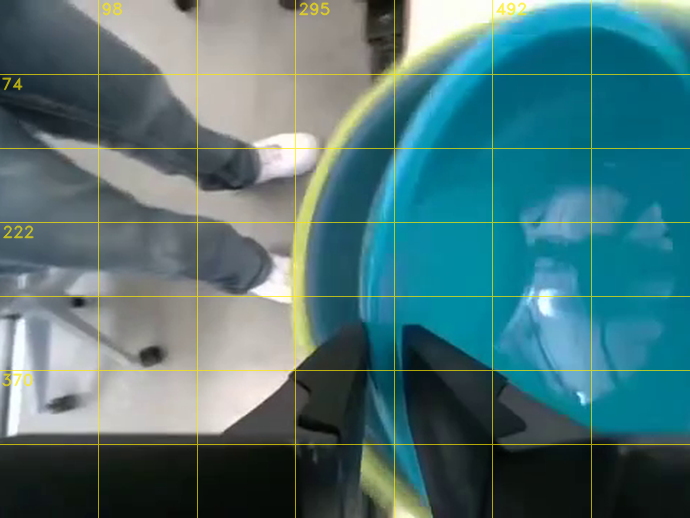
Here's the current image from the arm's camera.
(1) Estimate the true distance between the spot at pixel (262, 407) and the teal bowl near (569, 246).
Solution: 13.1 centimeters
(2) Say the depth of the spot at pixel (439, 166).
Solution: 13.5 centimeters
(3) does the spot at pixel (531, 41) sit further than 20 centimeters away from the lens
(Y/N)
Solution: N
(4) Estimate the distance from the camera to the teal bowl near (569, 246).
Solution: 15.9 centimeters
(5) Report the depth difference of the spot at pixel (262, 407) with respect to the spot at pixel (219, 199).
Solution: -109.3 centimeters
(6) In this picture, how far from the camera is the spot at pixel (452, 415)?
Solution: 7.0 centimeters
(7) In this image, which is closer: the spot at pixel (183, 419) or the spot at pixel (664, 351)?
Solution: the spot at pixel (664, 351)
